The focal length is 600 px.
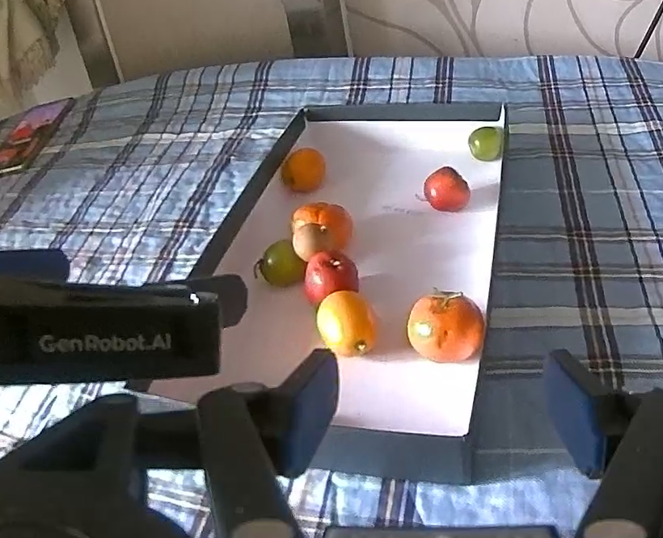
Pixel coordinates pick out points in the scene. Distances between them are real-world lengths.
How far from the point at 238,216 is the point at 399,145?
157 mm

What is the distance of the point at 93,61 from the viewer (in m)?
0.790

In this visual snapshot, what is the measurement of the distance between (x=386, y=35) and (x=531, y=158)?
0.360m

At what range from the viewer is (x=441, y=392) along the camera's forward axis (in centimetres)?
29.9

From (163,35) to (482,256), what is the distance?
58.0 centimetres

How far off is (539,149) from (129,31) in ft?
1.929

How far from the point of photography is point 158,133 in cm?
60.3

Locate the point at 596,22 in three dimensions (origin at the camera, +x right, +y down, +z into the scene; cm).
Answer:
(31.3, -29.8, 62.9)

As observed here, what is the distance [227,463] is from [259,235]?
0.345 m

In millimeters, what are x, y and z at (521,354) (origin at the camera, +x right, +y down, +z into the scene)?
(100, 47, 307)

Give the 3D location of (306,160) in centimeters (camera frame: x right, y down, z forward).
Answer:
(-2.0, -8.2, 45.2)

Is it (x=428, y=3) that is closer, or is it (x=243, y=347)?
(x=243, y=347)

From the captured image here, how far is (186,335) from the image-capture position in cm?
15.6

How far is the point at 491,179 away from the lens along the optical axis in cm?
43.1

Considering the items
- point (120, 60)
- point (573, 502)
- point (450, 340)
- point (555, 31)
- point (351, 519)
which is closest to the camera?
point (573, 502)

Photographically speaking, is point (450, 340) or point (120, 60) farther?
point (120, 60)

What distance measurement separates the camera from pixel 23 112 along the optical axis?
2.457 feet

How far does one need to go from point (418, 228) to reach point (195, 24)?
49.0 centimetres

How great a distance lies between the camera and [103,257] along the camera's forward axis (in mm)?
459

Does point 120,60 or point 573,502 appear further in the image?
point 120,60

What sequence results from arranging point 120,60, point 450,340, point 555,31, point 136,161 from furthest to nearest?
point 120,60, point 555,31, point 136,161, point 450,340

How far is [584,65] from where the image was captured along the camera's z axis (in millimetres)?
529

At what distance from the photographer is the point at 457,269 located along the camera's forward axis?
1.204 ft
